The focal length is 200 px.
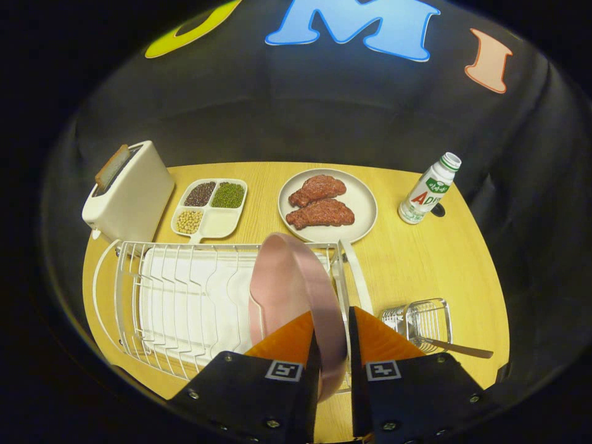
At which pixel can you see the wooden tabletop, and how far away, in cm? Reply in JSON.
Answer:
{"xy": [421, 259], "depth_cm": 34.5}

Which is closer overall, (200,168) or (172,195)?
(172,195)

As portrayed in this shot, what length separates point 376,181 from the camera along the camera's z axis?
485 millimetres

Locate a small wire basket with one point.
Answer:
(418,320)

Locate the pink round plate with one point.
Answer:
(291, 290)

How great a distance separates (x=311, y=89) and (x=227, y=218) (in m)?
0.354

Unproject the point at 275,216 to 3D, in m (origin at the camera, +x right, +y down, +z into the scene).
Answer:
(-0.041, -0.013, 0.399)

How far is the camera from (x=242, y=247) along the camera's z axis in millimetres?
277

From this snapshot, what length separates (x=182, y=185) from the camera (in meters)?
0.459

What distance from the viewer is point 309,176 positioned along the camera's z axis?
0.446 m

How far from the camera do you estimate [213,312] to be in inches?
10.95

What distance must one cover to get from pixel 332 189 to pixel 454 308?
391mm

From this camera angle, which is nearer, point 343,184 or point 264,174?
point 343,184

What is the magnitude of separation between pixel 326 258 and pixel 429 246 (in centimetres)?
23.6

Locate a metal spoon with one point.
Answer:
[455, 347]

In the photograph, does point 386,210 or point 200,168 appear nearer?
point 386,210

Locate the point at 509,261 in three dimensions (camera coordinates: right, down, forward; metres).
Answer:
(0.806, 0.170, 0.433)

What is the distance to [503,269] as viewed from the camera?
45.6 centimetres

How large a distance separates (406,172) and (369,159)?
12.8 cm

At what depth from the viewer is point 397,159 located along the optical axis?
50.5 cm

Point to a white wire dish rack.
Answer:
(187, 302)

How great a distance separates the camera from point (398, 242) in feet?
1.217
